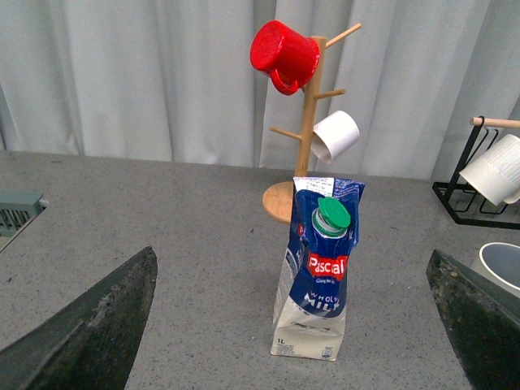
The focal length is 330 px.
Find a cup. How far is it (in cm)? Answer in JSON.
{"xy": [336, 133], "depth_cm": 52.7}
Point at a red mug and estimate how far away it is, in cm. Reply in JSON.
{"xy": [282, 53], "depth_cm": 40.8}
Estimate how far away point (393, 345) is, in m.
0.39
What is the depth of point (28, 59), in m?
0.63
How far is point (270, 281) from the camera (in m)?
0.46
